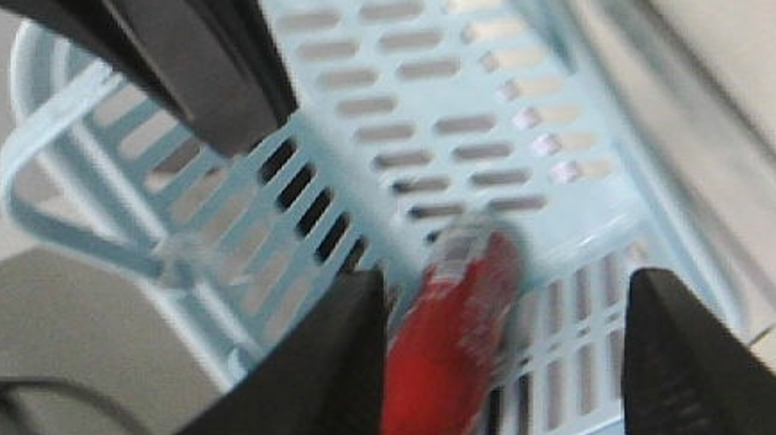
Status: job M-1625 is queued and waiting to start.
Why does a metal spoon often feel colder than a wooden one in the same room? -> Metal conducts heat away from your hand faster than wood does.
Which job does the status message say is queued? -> Job M-1625.
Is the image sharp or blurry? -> It is fairly blurry, with soft edges and little fine detail.
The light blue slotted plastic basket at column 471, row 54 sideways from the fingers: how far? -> Left 0.5 in.
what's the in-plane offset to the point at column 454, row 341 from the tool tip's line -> Left 0.8 in and down 6.6 in.
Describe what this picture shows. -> A light blue slotted plastic basket with a handle is seen close up, with a rounded red object in it and dark gripper parts around the edges.
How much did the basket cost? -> The photo doesn't show a price, so I can't tell what it cost.
